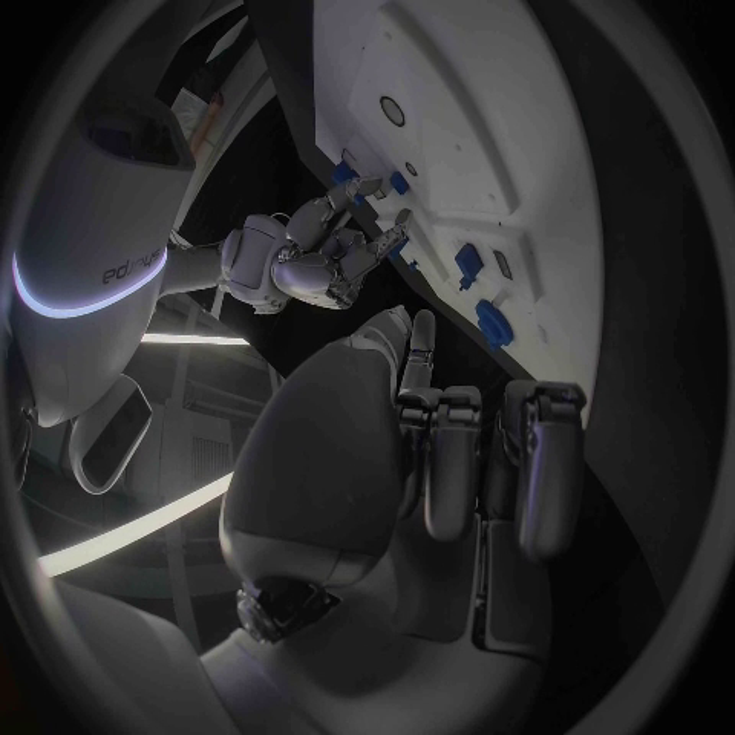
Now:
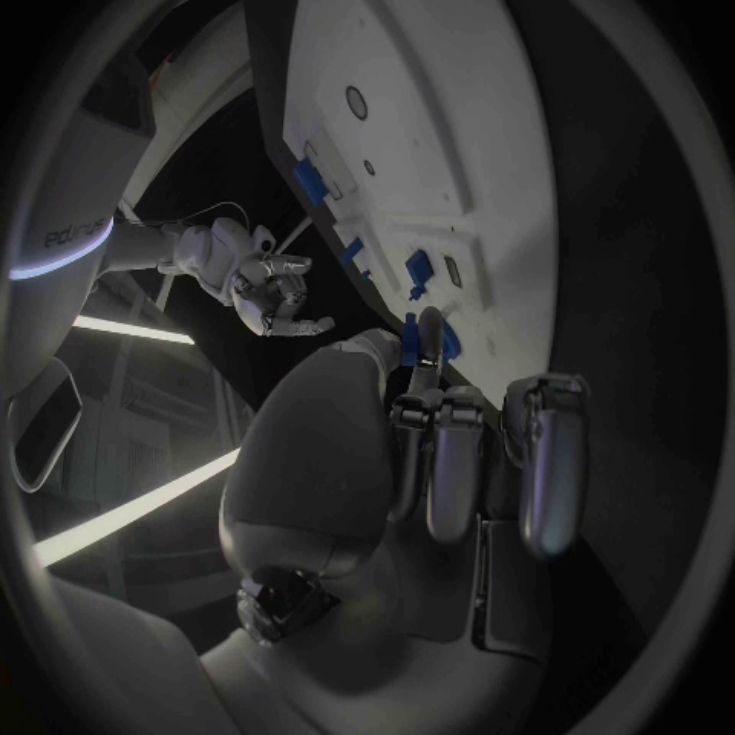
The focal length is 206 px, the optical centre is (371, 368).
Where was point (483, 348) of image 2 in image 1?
[535, 336]
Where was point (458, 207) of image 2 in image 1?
[505, 205]
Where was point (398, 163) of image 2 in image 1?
[441, 165]
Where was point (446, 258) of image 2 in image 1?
[495, 251]
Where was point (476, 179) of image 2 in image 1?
[520, 178]
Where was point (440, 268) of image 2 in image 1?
[489, 261]
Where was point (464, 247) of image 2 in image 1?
[513, 241]
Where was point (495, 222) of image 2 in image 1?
[541, 218]
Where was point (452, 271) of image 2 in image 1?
[502, 264]
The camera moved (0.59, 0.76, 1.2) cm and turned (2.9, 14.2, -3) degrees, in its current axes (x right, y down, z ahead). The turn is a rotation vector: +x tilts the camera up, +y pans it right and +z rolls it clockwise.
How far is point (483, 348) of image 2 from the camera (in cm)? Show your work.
In image 1: (535, 336)
Lens distortion: too large to triangulate
Estimated depth: about 19.7 cm
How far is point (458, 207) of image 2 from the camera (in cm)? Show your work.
In image 1: (505, 205)
Lens distortion: too large to triangulate
Estimated depth: about 9.7 cm
